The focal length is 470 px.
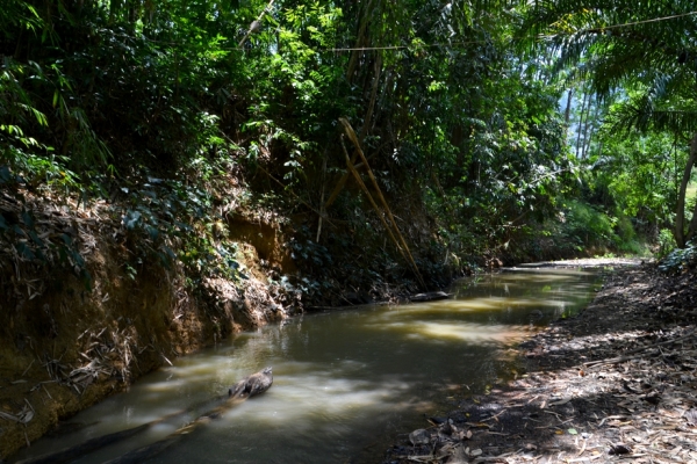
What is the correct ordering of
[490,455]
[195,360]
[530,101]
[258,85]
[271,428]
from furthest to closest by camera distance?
[530,101]
[258,85]
[195,360]
[271,428]
[490,455]

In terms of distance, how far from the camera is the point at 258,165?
348 inches

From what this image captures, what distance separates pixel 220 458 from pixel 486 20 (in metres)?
8.47

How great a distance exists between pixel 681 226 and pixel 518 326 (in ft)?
31.1

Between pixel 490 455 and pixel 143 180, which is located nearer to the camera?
pixel 490 455

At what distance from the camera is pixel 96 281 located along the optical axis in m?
4.27

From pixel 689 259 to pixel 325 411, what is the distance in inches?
349

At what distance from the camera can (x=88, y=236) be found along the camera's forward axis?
14.3ft

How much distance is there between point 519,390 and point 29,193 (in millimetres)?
4592

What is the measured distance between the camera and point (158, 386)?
4.46m

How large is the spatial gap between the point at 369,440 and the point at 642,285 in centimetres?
884

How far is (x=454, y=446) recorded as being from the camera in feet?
9.96

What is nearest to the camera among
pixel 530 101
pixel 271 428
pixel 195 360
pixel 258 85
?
pixel 271 428

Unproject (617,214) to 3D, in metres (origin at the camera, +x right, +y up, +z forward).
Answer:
(17.59, 1.18, 31.02)

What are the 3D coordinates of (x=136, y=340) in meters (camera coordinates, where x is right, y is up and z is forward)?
(-2.12, -1.08, 4.73)

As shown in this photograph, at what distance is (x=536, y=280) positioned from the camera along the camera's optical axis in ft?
47.7

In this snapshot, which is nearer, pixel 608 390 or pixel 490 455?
pixel 490 455

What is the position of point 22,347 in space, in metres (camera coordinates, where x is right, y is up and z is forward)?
(-2.37, -0.84, 3.45)

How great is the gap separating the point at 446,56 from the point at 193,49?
5754 millimetres

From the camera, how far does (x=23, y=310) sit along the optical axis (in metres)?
3.54

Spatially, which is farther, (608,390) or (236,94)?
(236,94)

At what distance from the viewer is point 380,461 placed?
9.86 feet

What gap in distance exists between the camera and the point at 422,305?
9.45m
